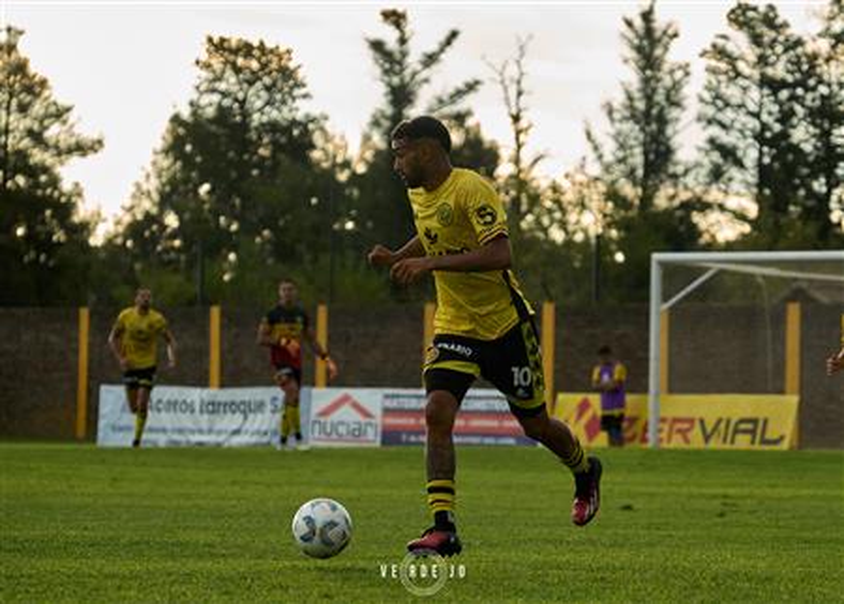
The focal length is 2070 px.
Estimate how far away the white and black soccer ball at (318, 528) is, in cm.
1021.1
